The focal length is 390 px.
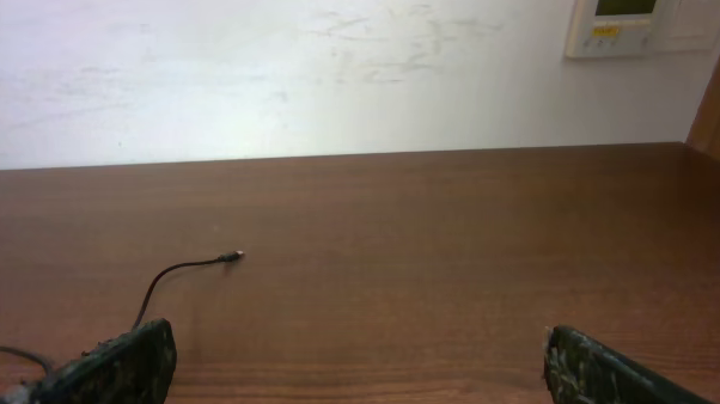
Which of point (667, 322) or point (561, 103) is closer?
point (667, 322)

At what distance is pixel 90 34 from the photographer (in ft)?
1.733

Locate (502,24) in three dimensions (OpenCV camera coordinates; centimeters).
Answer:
(20.0, -24.9, 53.7)

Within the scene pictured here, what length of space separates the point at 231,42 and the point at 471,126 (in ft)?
1.237

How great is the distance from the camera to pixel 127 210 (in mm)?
494

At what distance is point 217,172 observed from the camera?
0.584m

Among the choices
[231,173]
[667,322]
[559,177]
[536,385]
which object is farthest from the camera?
[231,173]

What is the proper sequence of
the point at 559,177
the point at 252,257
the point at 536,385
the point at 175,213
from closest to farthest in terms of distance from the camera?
the point at 536,385
the point at 252,257
the point at 175,213
the point at 559,177

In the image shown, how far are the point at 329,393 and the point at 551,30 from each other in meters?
0.550

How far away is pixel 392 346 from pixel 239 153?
432 millimetres

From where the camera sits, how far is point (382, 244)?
1.363 ft

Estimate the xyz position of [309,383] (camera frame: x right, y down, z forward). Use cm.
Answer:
(-3.6, 12.8, 27.5)

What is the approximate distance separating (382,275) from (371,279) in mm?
11

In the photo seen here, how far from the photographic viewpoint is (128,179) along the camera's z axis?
1.884 feet

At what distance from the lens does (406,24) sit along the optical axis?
1.753ft

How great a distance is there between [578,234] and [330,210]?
281mm

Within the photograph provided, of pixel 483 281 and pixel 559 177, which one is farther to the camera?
pixel 559 177

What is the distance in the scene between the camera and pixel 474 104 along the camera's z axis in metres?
0.594

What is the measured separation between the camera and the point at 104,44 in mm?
536

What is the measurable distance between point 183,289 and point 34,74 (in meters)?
0.442

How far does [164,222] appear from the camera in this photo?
0.468 meters

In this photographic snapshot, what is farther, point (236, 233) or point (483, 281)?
point (236, 233)

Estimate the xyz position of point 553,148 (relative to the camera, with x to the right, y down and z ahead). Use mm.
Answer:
(312, -86, 620)
